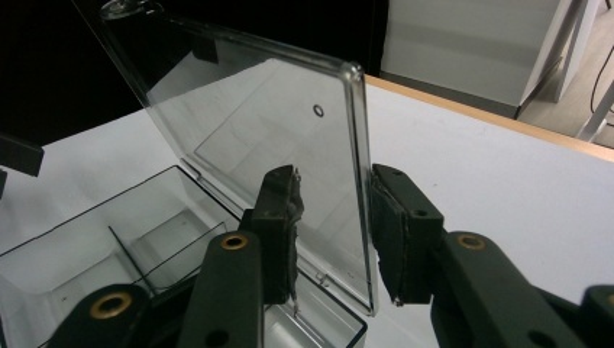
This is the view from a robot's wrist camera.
Q1. how far past the spot at [64, 305] is the spot at [595, 137], depth-wise
Report lengths in cm. Roughly is fine. Reply in plain English.
A1. The depth offset of the spot at [595, 137] relative to the spot at [64, 305] is 118cm.

Q2. how far behind the spot at [29, 203], depth-wise, is the spot at [426, 31] in cm? Roughly is fine. Reply in plain English.
A2. The difference in camera distance, the spot at [426, 31] minus the spot at [29, 203], is 117cm.

Q3. depth from camera for the spot at [131, 271]
Report lengths in cm. Roughly is fine. Reply in plain English.
A3. The spot at [131, 271] is at a depth of 22cm.

Q4. How far is the spot at [578, 34] from me, looking through this camera in cm? Roughly is fine. Reply in plain English.
A4. The z-distance from the camera to the spot at [578, 34] is 160cm.

Q5. Find the depth of the spot at [422, 64]. Report lengths in cm. Roughly is fine. Reply in plain English.
A5. The range from the camera to the spot at [422, 64] is 155cm.

